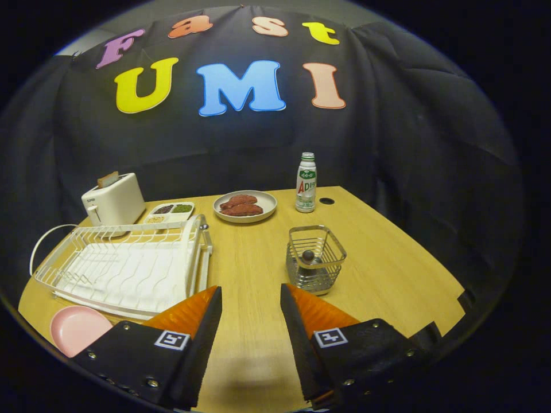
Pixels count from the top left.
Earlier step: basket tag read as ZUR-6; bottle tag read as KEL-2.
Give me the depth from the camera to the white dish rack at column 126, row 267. It's about 28.9 centimeters away.
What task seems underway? Unclear; perhaps a kitchen tabletop task
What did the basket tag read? The basket tag read ZUR-6.
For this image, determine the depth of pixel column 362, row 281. About 30.1 centimeters from the camera.
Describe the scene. A two-fingered gripper with orange parts and square markers reaches over a light wooden table in front of a black cloth backdrop hung with colourful letters. On the table are a white dish rack, a toaster with bread in it, a divided tray, a plate of reddish-brown food, a bottle and a wire basket. A pink dish sits at the lower left.
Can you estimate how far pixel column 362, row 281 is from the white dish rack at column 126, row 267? That's roughly 48.4 centimeters.
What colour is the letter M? Light blue
